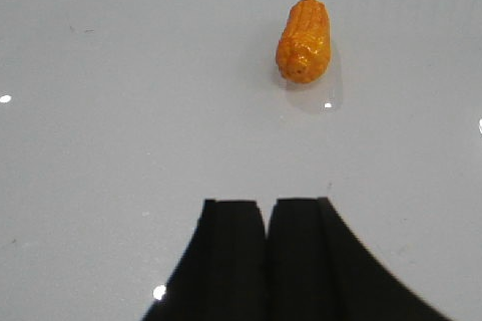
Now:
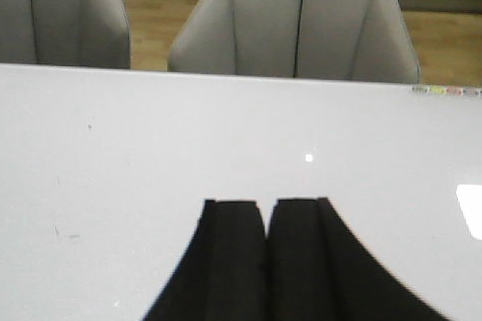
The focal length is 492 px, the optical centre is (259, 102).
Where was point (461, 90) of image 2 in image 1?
out of view
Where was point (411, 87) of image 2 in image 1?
out of view
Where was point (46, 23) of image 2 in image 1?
out of view
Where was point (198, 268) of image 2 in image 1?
on the gripper
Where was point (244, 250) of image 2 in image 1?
on the gripper
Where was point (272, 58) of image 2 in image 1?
out of view
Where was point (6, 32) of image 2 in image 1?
out of view
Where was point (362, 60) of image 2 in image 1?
out of view
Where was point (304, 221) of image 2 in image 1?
on the gripper
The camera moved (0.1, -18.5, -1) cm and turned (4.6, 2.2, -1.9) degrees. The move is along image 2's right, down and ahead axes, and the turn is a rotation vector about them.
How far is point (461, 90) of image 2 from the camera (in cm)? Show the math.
Same point in image 1: out of view, so can't triangulate
Depth ≈ 84.3 cm
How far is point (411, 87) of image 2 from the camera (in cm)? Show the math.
Same point in image 1: out of view, so can't triangulate
Depth ≈ 85.1 cm
